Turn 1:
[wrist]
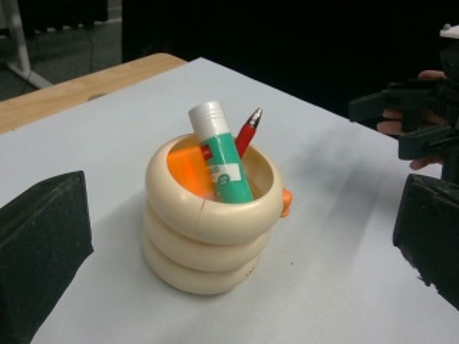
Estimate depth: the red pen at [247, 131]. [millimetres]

Maybe 239 mm.

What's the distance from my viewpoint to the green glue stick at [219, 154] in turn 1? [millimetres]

218 mm, roughly.

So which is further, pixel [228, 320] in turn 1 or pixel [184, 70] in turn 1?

The farther one is pixel [184, 70] in turn 1.

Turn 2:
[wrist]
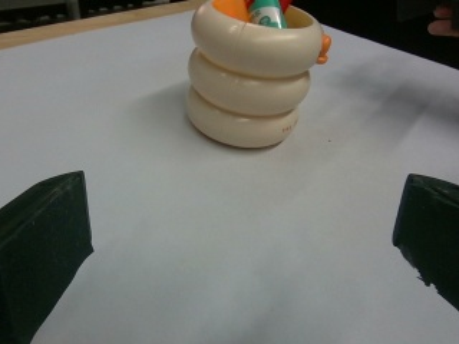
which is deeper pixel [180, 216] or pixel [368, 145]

pixel [368, 145]

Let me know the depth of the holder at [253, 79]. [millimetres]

About 224 mm.

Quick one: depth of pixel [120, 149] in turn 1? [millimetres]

It's 366 mm away.

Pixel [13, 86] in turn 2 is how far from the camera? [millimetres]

It's roughly 283 mm from the lens.

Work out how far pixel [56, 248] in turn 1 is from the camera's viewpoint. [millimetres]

About 71 mm from the camera.

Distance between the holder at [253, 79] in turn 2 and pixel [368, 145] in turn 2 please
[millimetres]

I get 148 mm.

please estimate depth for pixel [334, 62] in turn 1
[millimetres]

Roughly 835 mm from the viewpoint.

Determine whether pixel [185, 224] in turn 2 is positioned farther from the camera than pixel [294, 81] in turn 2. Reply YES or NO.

NO

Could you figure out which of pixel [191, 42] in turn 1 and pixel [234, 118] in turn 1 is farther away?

Pixel [191, 42] in turn 1 is further away.

